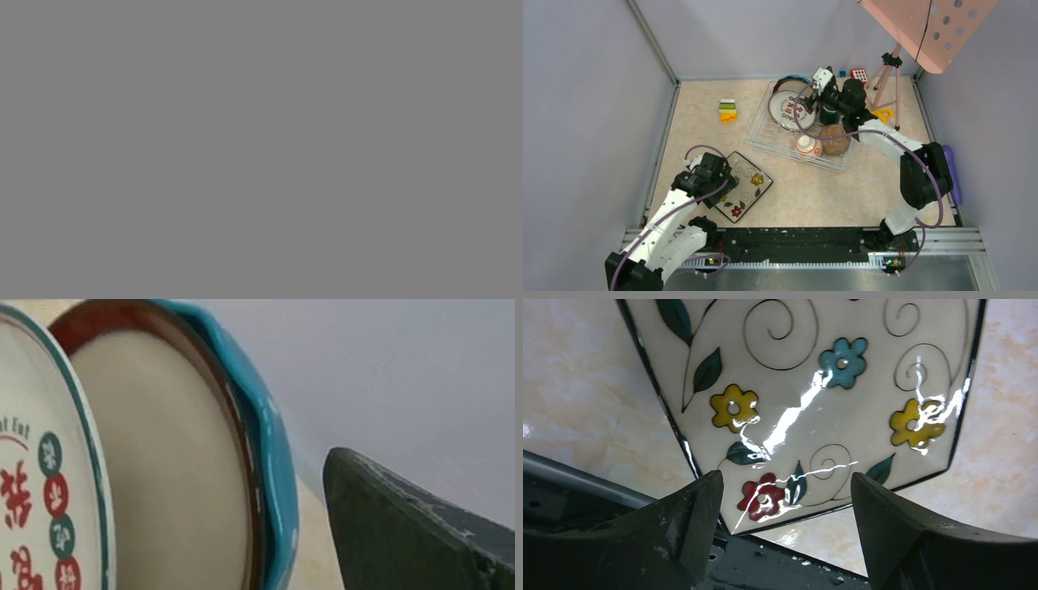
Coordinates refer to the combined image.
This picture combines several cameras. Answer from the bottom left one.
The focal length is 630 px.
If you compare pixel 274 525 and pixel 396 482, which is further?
pixel 274 525

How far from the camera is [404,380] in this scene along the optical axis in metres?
0.467

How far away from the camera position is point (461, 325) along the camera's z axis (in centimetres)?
42.8

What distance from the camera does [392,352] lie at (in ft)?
1.516

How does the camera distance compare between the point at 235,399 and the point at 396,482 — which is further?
the point at 235,399

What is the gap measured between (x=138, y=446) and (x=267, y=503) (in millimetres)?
77

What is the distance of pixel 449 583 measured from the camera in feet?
0.320

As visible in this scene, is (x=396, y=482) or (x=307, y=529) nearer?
(x=396, y=482)

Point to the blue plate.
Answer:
(271, 461)

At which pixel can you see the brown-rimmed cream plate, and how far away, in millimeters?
(175,491), 271 millimeters

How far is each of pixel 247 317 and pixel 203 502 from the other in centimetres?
29.4

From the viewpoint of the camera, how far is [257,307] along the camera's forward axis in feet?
1.681

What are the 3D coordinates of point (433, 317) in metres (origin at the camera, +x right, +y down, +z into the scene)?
(0.116, -0.086, 0.436)

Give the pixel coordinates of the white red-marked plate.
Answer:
[3,534]

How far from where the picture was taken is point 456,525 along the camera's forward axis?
0.349 feet

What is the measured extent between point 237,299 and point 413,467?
191 millimetres

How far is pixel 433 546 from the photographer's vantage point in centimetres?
10.2

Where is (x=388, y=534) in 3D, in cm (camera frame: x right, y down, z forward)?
(2.3, 1.6, 11.8)

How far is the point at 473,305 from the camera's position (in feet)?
1.371

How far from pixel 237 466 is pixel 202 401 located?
0.033 m
